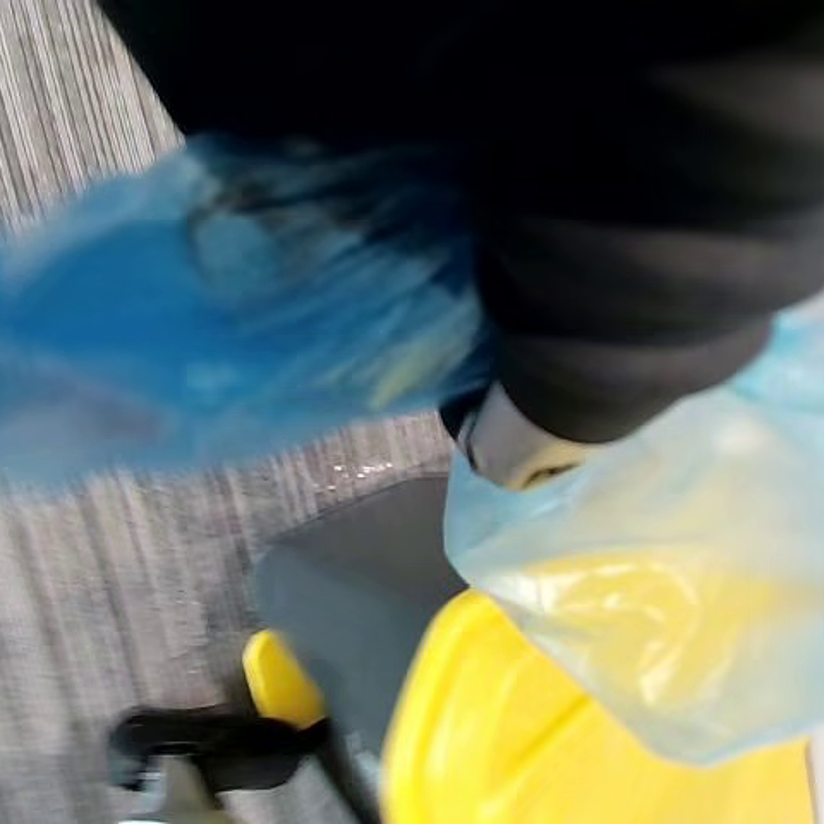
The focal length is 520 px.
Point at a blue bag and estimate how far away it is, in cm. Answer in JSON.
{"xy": [184, 345], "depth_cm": 8.1}
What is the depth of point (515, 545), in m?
0.157
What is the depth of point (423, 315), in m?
0.079
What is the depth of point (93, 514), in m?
0.481
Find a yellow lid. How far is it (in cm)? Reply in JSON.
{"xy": [546, 739], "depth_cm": 21.4}
